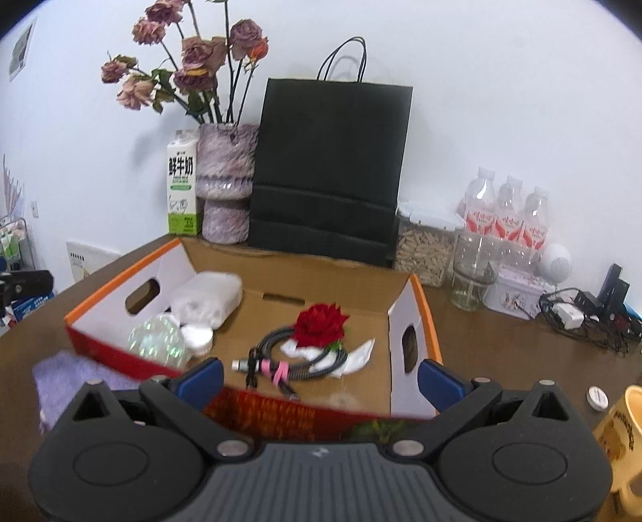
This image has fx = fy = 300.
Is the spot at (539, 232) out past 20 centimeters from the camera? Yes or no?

Yes

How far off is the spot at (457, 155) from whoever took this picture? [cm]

48.8 centimeters

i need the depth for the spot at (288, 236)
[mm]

527 millimeters

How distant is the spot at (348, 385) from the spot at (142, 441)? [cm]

25.2 centimeters

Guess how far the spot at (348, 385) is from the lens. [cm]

28.6 centimeters

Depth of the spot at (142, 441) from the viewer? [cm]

5.1 centimeters

